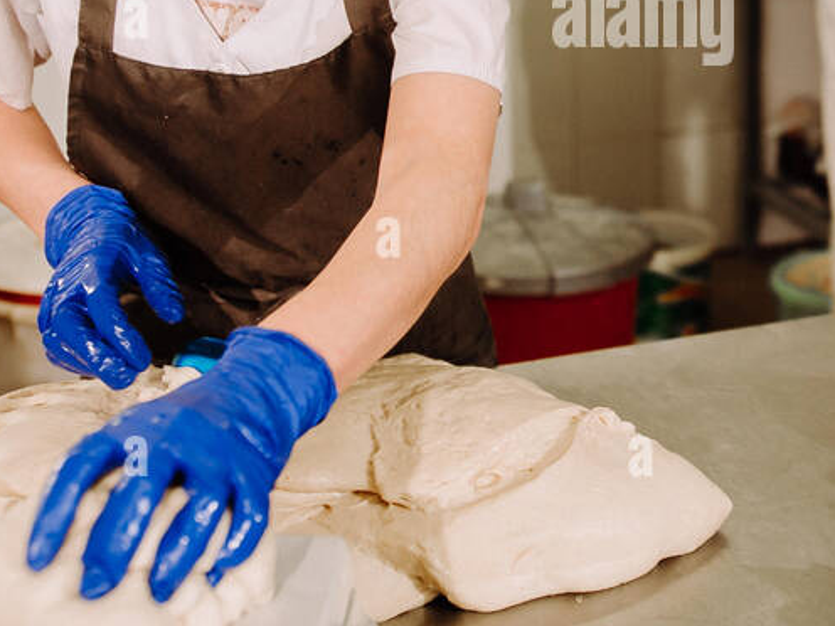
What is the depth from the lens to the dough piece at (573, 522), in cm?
131.3
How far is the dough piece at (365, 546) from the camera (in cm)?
130.4
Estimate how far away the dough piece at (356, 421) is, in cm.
142.0
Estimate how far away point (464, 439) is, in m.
1.396
